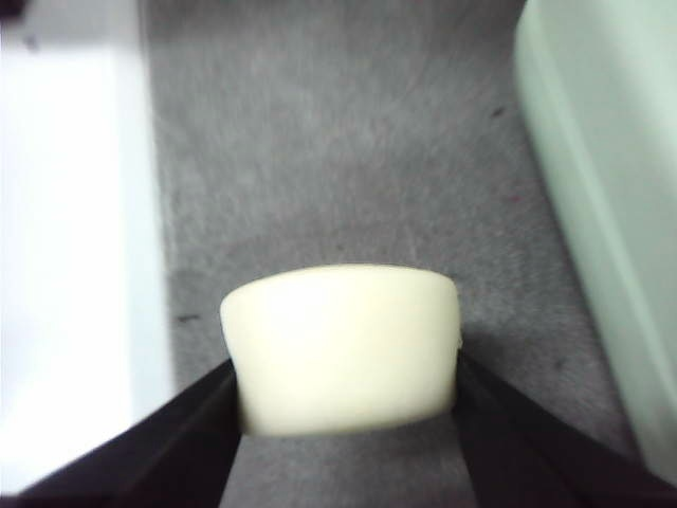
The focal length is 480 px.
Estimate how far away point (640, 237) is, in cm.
11.7
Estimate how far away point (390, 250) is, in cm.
18.8
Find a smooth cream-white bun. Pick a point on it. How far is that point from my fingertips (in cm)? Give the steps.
Where the fingertips would meet: pixel (350, 366), depth ≈ 12.3 cm
Smooth cream-white bun: pixel (342, 348), depth ≈ 9.4 cm
Forward = object depth − fingertip depth = 9.4 − 12.3 = -2.9 cm
Right of the fingertips ≈ -0.2 cm
Down from the fingertips ≈ -1.1 cm
Distance = √(forward² + right² + down²) = √((-2.9)² + (-0.2)² + (-1.1)²) = 3.1 cm
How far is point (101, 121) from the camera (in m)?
0.215
